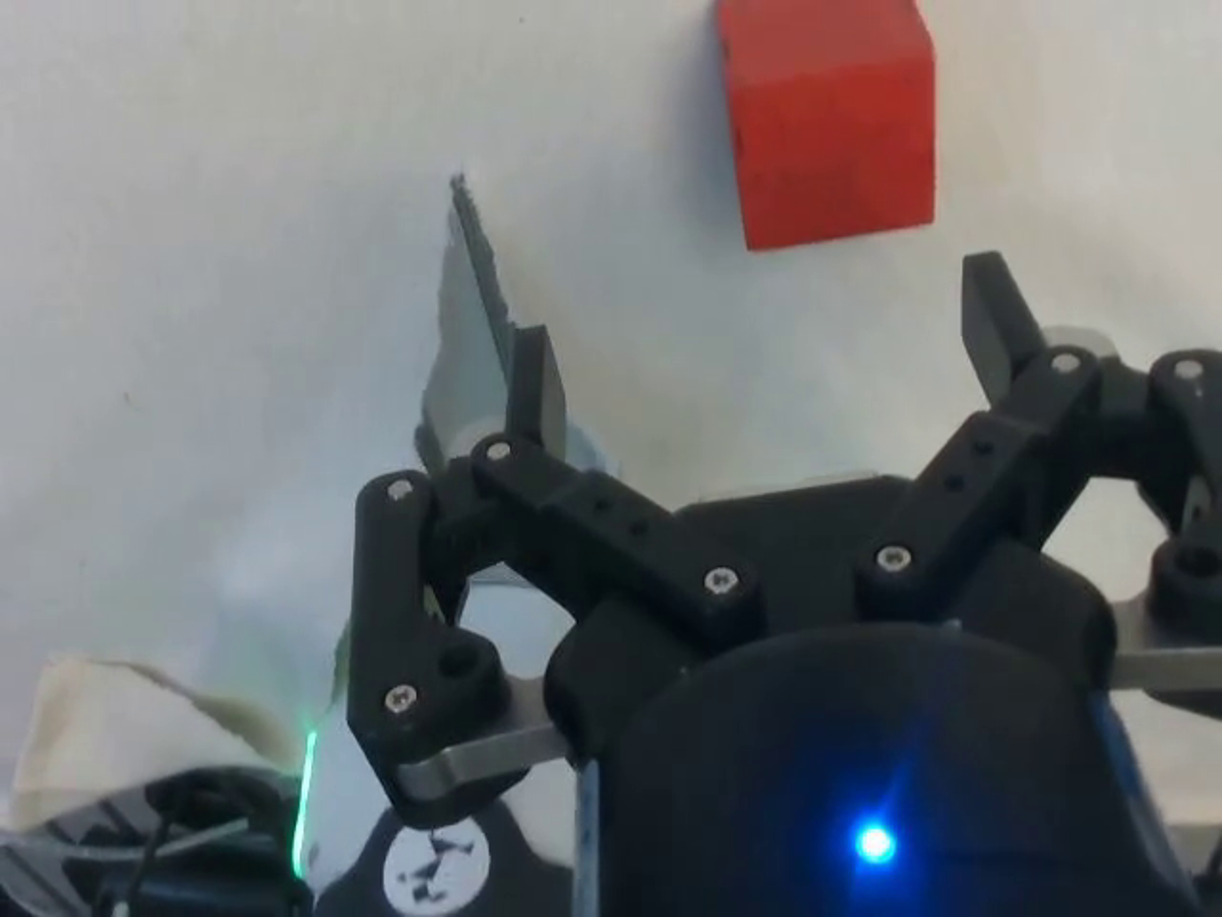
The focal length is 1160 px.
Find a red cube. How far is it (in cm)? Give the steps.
Position in the image: (829, 77)
Endpoints: (731, 126), (934, 104)
Apparent size = sqrt((934 - 731)^2 + (126 - 104)^2) = 204 px
Physical size: about 4.8 cm
Depth = focal length * physical size / apparent size = 1160 * 4.8 / 204 = 27.3 cm
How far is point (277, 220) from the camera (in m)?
0.363
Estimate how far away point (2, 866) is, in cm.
68.9
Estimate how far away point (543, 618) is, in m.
0.471
